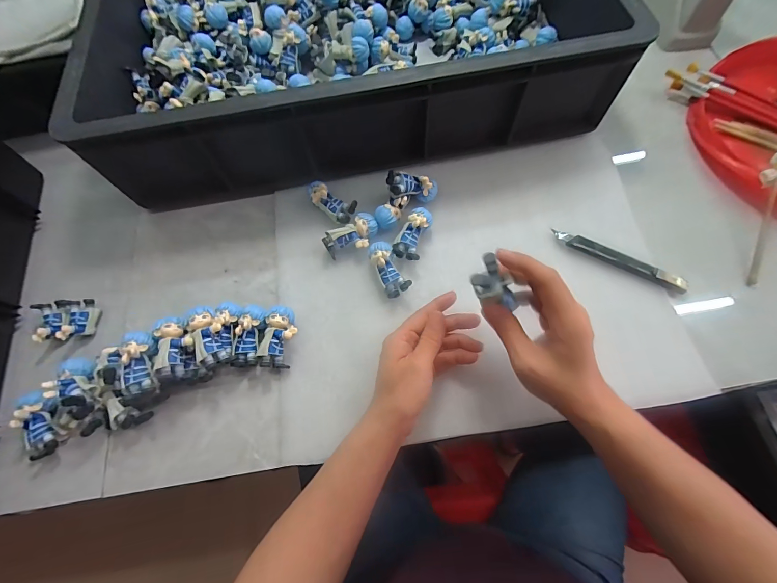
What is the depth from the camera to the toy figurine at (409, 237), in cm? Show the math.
Edge pixels: (422, 207), (403, 258)
True span across the view ~ 6.0 cm
Span in the image = sqrt((422 - 403)**2 + (258 - 207)**2) = 54 px
Focal length ~ 340 px
Depth = focal length * true span / span in the image = 340 * 6.0 / 54 = 37.8 cm
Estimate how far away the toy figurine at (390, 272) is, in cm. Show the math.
Edge pixels: (373, 242), (400, 295)
True span across the view ~ 6.2 cm
Span in the image = sqrt((400 - 373)**2 + (295 - 242)**2) = 59 px
Depth = focal length * true span / span in the image = 340 * 6.2 / 59 = 35.7 cm
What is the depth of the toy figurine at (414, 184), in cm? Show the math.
Edge pixels: (385, 182), (437, 191)
True span across the view ~ 5.8 cm
Span in the image = sqrt((437 - 385)**2 + (191 - 182)**2) = 53 px
Depth = focal length * true span / span in the image = 340 * 5.8 / 53 = 37.2 cm
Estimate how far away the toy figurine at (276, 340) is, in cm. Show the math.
Edge pixels: (285, 307), (271, 367)
True span across the view ~ 6.3 cm
Span in the image = sqrt((285 - 271)**2 + (367 - 307)**2) = 62 px
Depth = focal length * true span / span in the image = 340 * 6.3 / 62 = 34.5 cm
